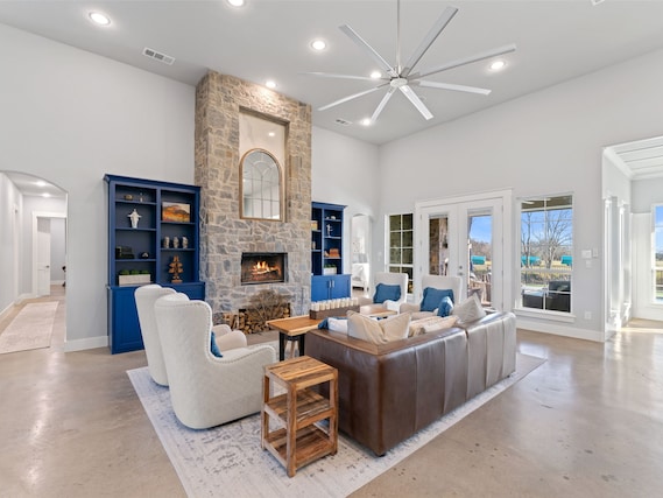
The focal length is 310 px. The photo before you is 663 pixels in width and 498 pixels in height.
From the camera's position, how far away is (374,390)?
79.5 inches

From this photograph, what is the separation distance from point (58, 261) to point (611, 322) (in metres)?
15.0

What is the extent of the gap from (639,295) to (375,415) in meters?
7.43

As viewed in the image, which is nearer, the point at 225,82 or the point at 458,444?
the point at 458,444

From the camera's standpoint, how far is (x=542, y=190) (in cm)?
541

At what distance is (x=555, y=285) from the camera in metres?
5.31

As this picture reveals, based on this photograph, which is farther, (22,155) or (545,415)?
(22,155)

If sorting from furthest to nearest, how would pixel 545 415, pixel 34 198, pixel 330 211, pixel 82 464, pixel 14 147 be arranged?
pixel 34 198, pixel 330 211, pixel 14 147, pixel 545 415, pixel 82 464

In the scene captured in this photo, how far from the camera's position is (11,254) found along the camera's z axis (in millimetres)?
7115

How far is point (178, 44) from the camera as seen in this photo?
169 inches

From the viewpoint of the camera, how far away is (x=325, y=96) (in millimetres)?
5693

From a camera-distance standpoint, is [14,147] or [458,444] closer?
[458,444]

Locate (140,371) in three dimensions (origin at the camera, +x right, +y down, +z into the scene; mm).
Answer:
(-2176, 1396, 3598)

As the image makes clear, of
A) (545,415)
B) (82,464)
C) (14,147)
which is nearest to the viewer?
(82,464)

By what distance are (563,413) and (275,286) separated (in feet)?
14.0

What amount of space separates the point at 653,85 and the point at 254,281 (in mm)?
6633

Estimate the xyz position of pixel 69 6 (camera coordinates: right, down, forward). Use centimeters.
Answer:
(-299, -276, 360)

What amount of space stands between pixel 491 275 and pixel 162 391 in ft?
18.5

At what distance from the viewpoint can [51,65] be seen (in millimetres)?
4245

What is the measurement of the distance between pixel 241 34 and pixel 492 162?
482 cm

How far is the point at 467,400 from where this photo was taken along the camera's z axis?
9.28 ft

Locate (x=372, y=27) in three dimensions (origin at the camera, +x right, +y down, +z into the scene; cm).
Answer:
(51, -276, 391)

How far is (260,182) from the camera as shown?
564cm
